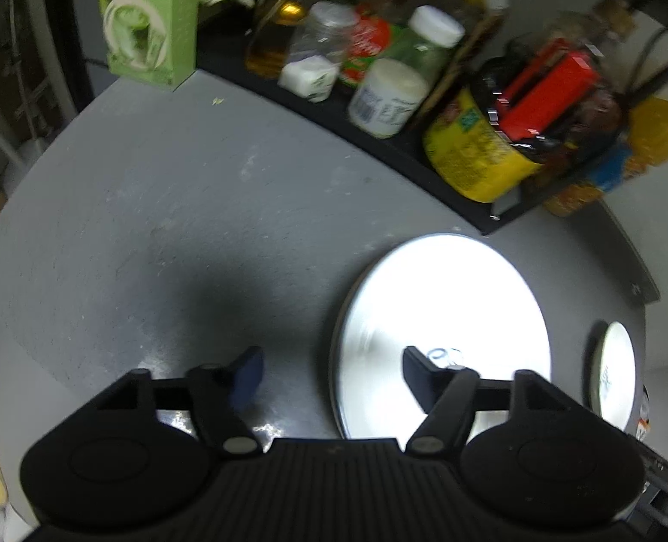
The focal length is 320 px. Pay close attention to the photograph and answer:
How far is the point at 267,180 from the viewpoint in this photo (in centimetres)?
24.2

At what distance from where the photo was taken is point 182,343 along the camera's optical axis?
0.189 meters

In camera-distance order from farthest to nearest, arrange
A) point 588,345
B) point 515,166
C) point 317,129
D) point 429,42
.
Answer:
point 588,345, point 317,129, point 515,166, point 429,42

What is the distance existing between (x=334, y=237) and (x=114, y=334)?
0.178 m

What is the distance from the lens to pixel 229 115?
248mm

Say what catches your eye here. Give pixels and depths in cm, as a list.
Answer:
- large plate (445,329): 24.7 cm

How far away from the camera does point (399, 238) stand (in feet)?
0.877

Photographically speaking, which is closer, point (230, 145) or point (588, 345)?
point (230, 145)

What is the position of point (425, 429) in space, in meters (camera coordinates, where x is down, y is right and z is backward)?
(0.037, 0.021, -0.066)

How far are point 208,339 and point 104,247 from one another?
104mm

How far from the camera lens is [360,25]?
217 millimetres

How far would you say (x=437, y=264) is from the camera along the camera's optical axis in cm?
24.4

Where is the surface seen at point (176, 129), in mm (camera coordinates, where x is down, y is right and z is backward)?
(-120, -133, -228)

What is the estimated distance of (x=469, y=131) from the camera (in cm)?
22.5

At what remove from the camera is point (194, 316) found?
0.645ft

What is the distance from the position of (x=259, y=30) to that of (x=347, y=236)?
0.203m

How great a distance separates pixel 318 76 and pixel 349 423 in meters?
0.263

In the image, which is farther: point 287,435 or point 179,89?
point 179,89
